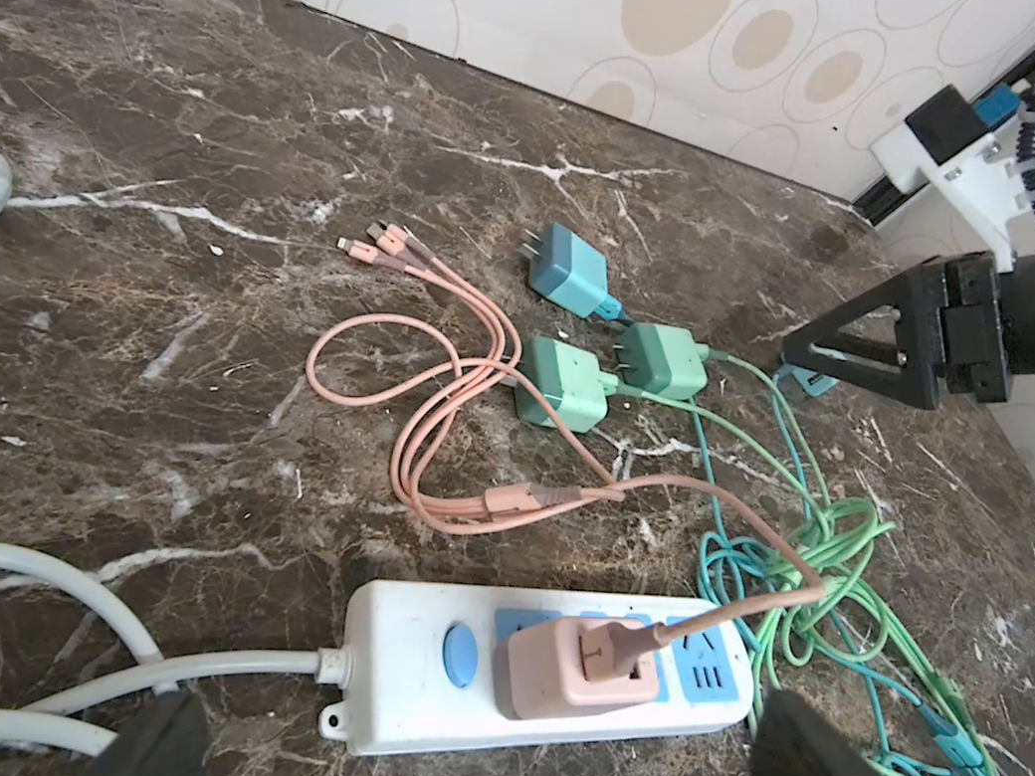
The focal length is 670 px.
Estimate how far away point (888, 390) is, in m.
0.349
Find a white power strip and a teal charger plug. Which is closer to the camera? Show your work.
White power strip: at (428, 696), depth ≈ 23.4 cm
Teal charger plug: at (567, 279), depth ≈ 40.8 cm
Compare the depths: 23.4 < 40.8
Closer to the camera: white power strip
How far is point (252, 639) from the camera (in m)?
0.245
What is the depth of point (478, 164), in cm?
47.1
